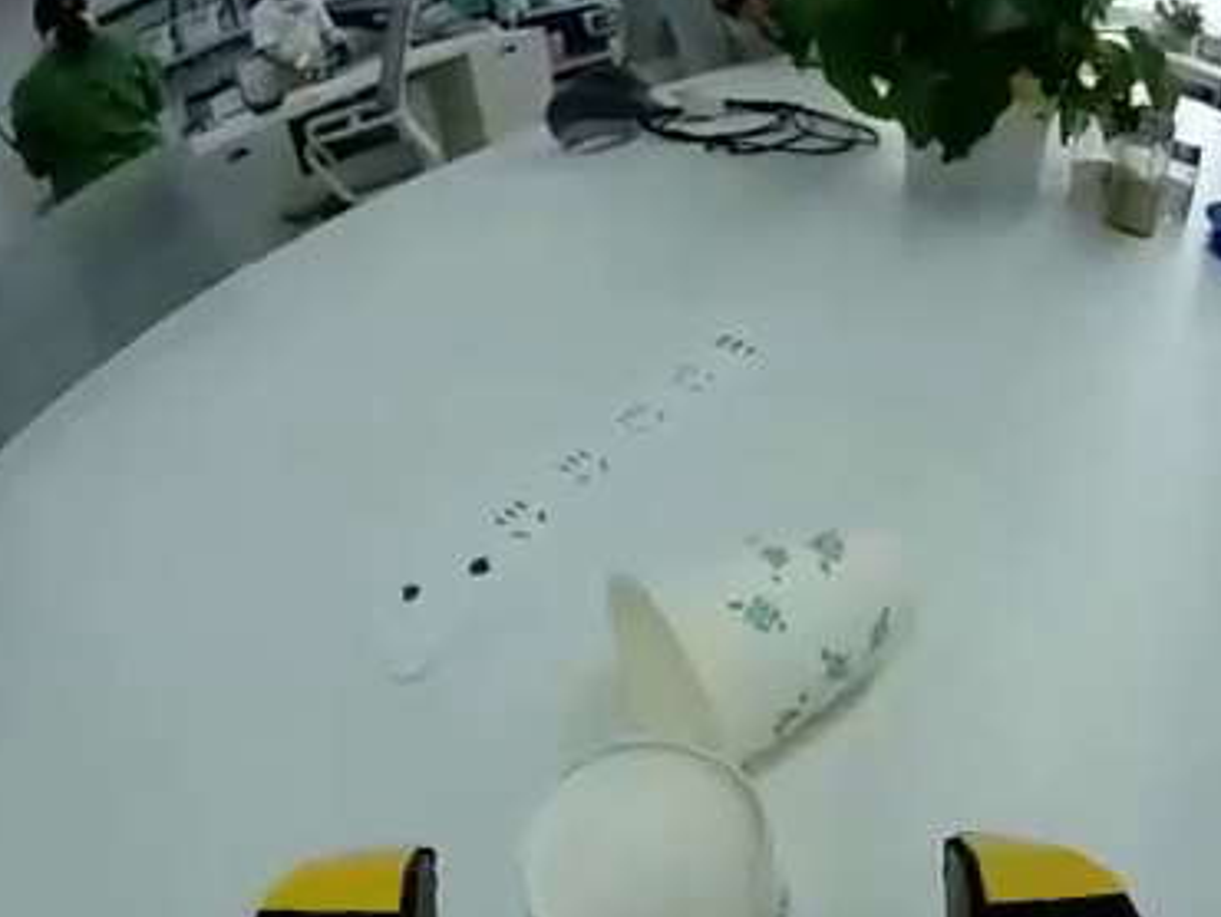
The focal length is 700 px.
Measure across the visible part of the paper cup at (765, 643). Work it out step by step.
Actual size ≈ 5.7 cm
Edge pixels: (743, 551), (788, 733)
Size in pixels = √((788 − 743)² + (733 − 551)²) = 187 px
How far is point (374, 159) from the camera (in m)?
1.94
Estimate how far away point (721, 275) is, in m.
0.47
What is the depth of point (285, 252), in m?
0.66
